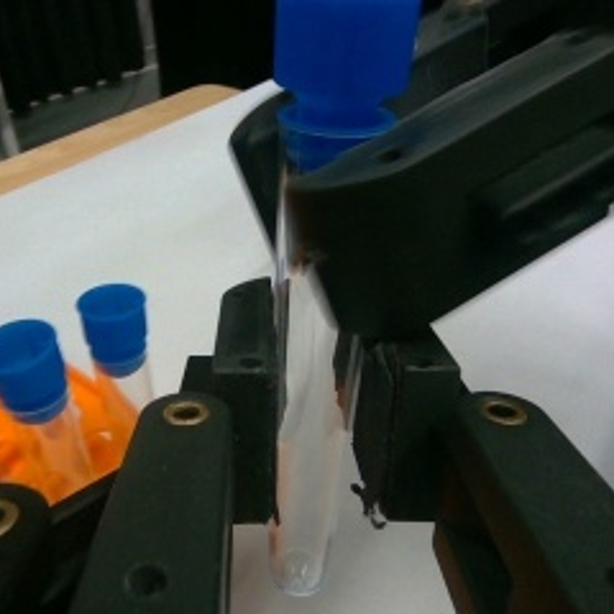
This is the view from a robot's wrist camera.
| true length of the blue cap located at <113, 303> (m) | 0.022 |
| the blue cap located at <113, 303> distance from lens (m) | 0.135 |
| the blue cap located at <113, 303> width estimate (m) | 0.014 |
